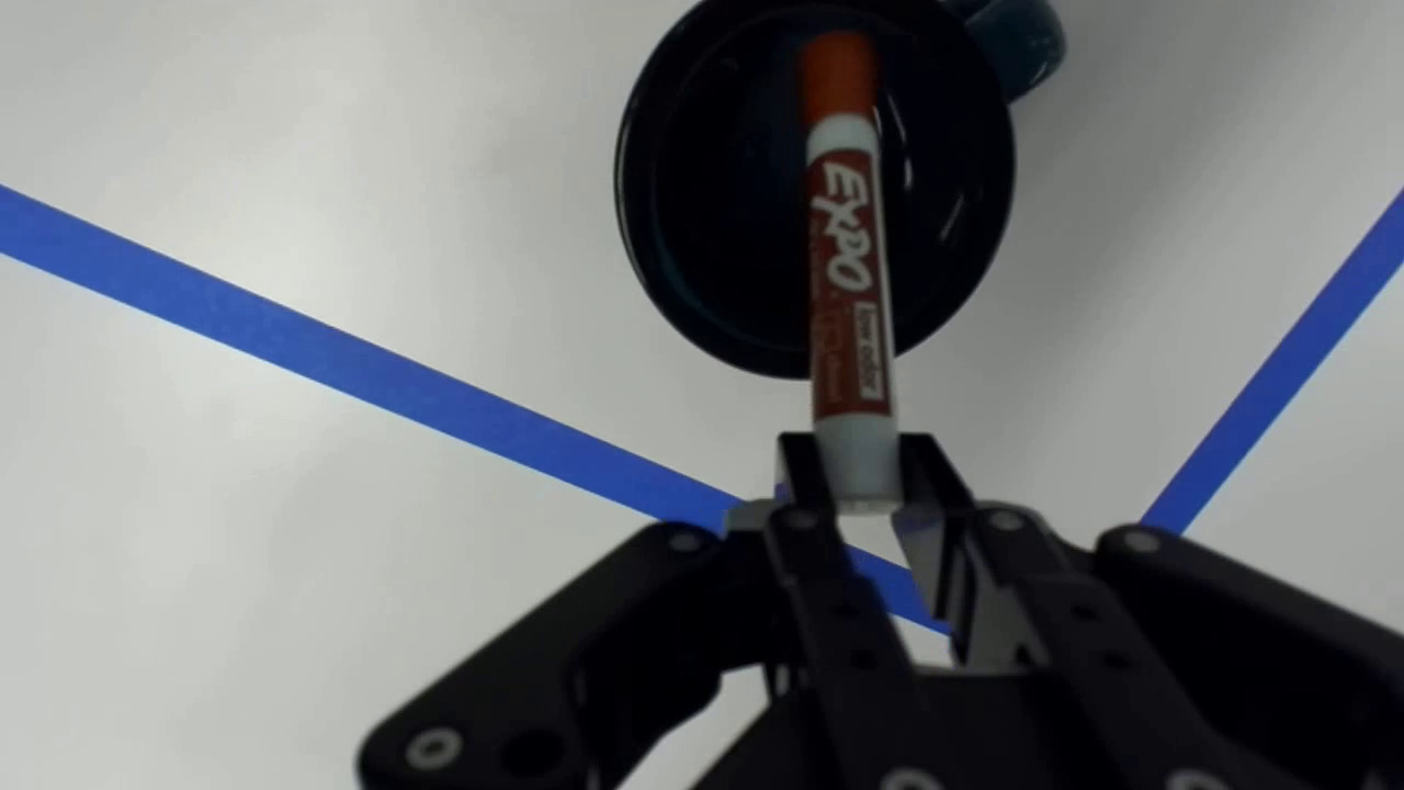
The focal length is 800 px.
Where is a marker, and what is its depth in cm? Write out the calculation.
Position in the image: (850, 297)
Endpoints: (810, 274), (888, 270)
Size in the image = √((888 - 810)² + (274 - 270)²) = 78 px
True size ≈ 1.7 cm
Depth = focal length · true size / size in the image = 800 · 1.7 / 78 = 17.4 cm
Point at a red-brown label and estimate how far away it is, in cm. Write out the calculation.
Position in the image: (850, 376)
Endpoints: (811, 285), (883, 282)
Size in the image = √((883 - 811)² + (285 - 282)²) = 72 px
True size ≈ 1.6 cm
Depth = focal length · true size / size in the image = 800 · 1.6 / 72 = 17.8 cm
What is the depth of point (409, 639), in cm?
35.3
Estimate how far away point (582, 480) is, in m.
0.329
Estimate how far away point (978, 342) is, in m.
0.320
